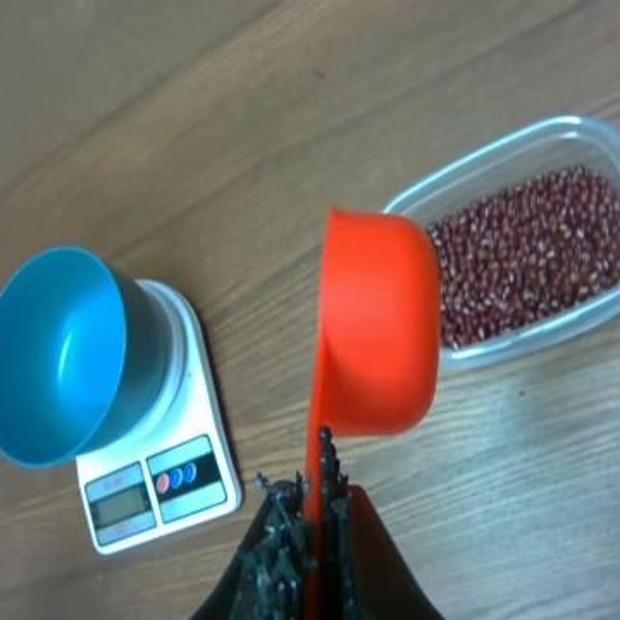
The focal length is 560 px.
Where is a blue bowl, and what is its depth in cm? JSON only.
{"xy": [74, 345], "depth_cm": 49.2}
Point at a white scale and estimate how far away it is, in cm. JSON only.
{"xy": [159, 481], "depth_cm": 45.2}
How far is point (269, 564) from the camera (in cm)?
6.5
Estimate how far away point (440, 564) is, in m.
0.363
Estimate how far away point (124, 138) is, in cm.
58.7
